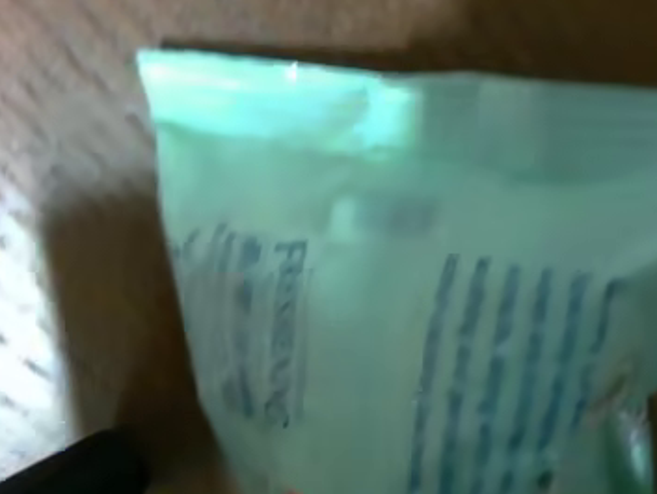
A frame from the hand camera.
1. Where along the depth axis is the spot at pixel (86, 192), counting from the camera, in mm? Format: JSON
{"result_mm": 92}
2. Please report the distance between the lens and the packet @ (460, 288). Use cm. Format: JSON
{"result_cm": 5.7}
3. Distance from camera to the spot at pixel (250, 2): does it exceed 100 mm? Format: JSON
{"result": false}
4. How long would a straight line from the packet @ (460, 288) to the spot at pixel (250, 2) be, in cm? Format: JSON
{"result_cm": 5.1}
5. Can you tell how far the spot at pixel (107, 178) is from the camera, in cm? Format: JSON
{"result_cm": 9.1}
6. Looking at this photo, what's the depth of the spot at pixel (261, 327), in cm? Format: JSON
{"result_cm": 6.9}
